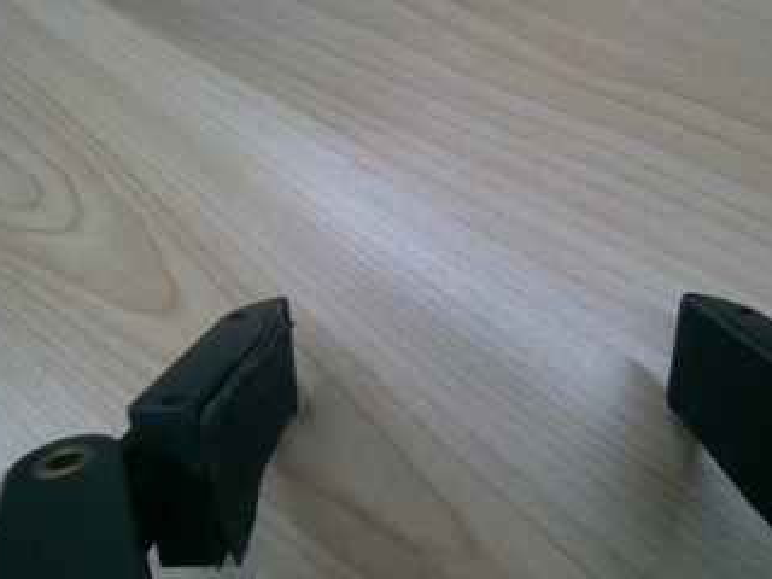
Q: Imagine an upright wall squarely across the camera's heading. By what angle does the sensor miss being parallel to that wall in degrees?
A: 61
